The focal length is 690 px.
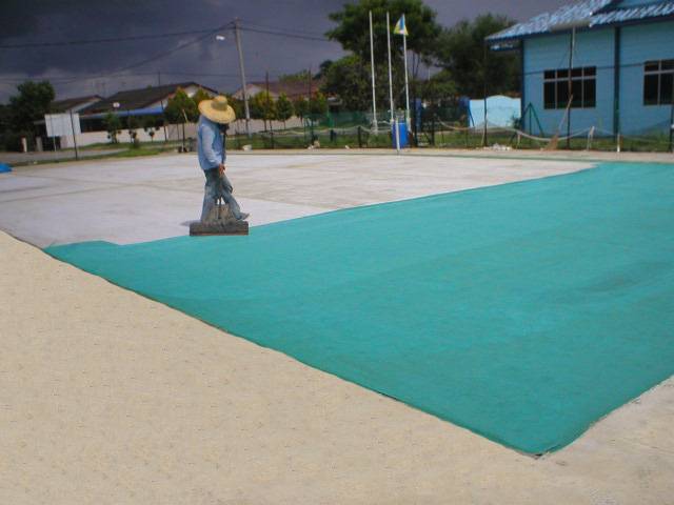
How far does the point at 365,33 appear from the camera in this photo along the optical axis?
206 ft

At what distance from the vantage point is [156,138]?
70375 mm

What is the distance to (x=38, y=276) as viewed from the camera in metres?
8.91

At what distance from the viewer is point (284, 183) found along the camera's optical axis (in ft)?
59.9

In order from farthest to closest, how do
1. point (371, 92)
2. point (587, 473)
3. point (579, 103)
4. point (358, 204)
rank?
point (371, 92) > point (579, 103) > point (358, 204) > point (587, 473)

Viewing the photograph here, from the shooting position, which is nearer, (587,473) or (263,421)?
(587,473)

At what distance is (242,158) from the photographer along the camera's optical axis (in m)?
31.8

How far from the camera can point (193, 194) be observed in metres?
16.9

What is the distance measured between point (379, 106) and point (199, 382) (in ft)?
169

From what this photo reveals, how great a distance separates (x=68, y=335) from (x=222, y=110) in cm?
509

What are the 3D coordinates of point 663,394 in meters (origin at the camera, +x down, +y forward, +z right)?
(0.93, 4.52, 2.14)

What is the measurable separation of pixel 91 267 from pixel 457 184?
353 inches

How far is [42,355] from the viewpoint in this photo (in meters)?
5.86

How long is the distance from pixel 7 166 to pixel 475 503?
118 feet

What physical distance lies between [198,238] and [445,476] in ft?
25.3

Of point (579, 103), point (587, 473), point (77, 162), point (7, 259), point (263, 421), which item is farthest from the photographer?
point (77, 162)

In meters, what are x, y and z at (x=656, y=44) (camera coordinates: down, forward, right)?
(-8.14, 27.03, 12.51)

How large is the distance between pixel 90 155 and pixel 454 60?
1566 inches

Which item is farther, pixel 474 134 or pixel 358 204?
pixel 474 134

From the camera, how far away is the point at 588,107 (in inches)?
1176

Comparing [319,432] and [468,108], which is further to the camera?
[468,108]

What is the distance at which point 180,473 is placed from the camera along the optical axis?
3.80 m

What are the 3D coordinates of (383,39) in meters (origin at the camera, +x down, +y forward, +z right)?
(-19.73, 63.88, 4.34)
